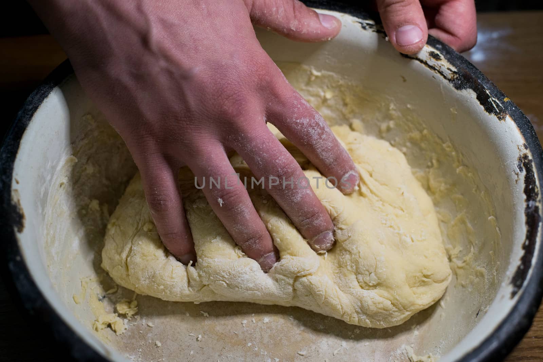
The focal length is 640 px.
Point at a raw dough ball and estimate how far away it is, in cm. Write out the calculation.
Pixel: (330, 283)
Opposite edges: (102, 253), (441, 242)
Size in pixels = √((441 − 102)² + (253 − 242)²) = 339 px
Actual size ≈ 25.5 cm
Distance from the camera = focal length × actual size / size in pixels = 640 × 25.5 / 339 = 48.1 cm
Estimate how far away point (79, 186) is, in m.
0.50
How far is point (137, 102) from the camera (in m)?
0.43
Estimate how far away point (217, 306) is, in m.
0.51
